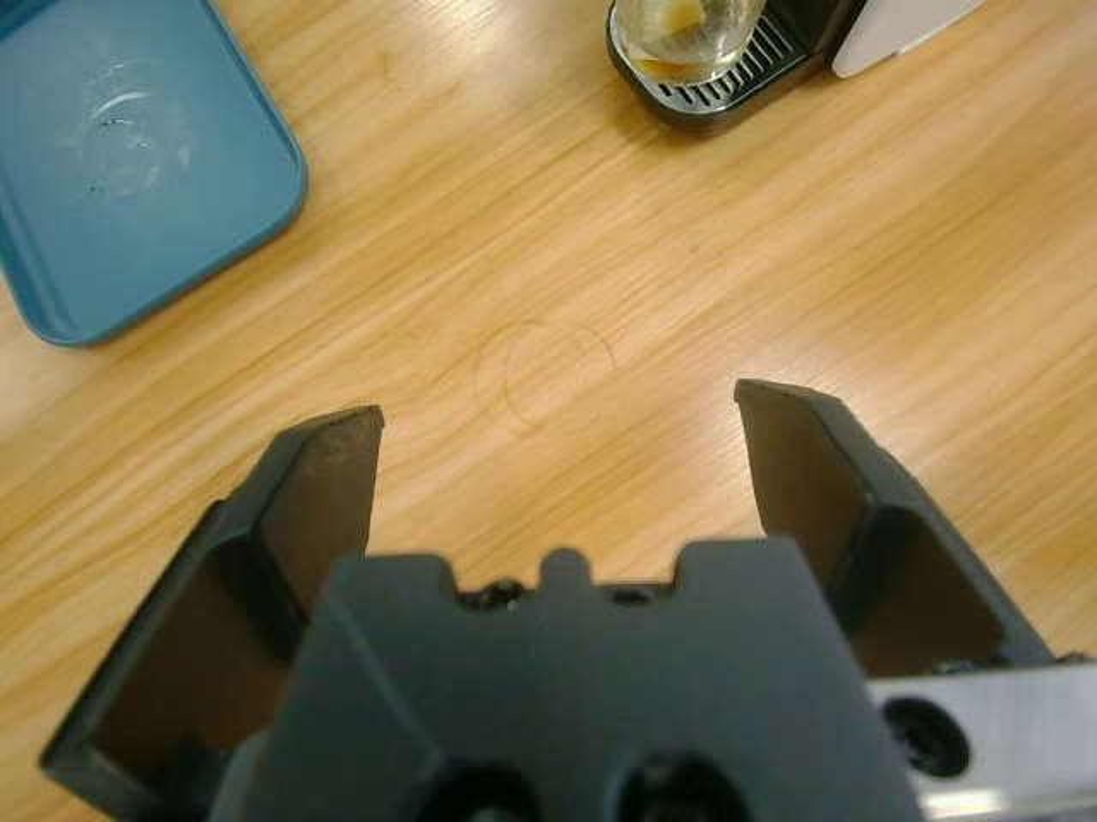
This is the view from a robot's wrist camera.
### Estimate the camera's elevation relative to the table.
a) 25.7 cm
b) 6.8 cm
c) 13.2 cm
a) 25.7 cm

